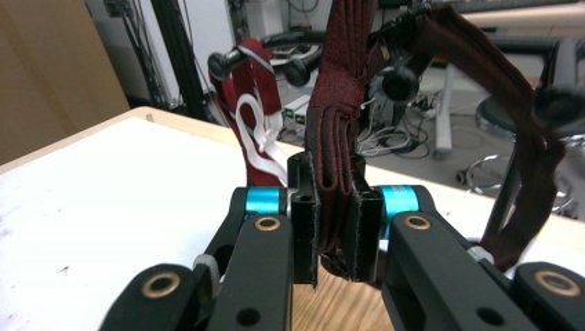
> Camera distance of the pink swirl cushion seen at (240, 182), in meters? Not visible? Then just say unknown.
unknown
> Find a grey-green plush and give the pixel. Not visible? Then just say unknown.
unknown
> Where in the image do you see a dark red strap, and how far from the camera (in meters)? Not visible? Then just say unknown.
(335, 179), 0.096 m
